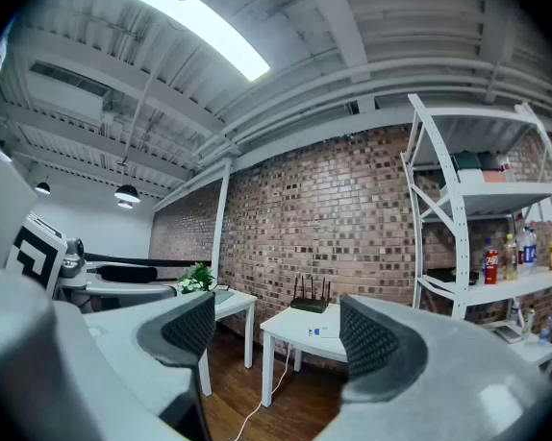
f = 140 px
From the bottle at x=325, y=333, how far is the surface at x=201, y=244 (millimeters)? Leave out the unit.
2326
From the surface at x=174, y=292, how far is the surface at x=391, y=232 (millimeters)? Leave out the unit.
1276
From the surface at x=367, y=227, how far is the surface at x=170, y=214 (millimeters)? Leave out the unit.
4600
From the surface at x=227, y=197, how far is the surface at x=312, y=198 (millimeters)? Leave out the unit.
1350
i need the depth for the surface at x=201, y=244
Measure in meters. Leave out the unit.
2.336
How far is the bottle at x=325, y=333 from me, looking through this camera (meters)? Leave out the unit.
0.601
